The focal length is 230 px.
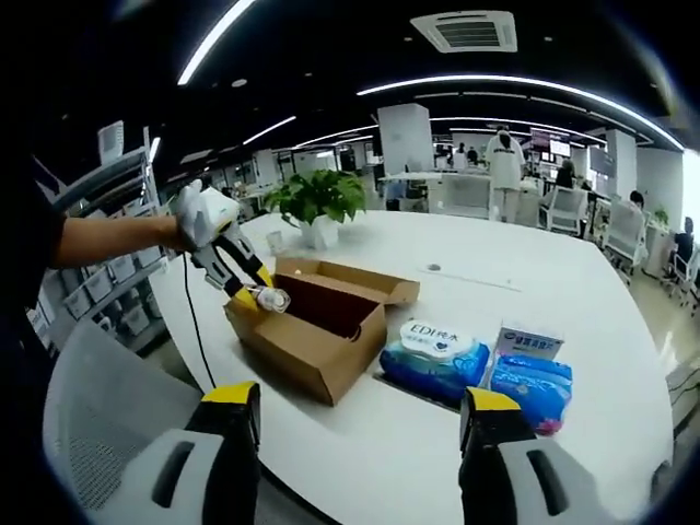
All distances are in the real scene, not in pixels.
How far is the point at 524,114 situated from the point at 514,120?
0.38 metres

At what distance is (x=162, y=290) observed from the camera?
2.567 feet

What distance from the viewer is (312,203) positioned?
726mm

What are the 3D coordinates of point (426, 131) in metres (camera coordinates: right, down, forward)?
(1.563, -3.600, 4.578)

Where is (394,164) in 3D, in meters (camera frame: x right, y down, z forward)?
(0.799, -2.804, 5.032)

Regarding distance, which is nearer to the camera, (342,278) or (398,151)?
(342,278)

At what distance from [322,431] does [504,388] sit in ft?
0.81

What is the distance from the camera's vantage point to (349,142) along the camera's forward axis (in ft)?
17.13

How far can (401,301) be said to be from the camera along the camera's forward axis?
42.4 cm

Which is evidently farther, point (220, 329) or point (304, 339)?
point (220, 329)

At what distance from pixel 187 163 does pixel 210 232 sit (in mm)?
6934

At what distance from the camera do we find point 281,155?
530.3 centimetres

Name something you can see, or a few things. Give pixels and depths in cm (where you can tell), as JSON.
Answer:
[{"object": "bottle", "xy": [269, 298], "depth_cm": 29.9}, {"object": "white table", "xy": [569, 295]}]

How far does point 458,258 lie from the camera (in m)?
0.66

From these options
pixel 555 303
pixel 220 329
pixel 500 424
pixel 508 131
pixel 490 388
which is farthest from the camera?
pixel 508 131

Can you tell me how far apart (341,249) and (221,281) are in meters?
0.58

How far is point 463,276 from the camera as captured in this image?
0.57 metres

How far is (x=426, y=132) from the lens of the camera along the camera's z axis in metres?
4.59
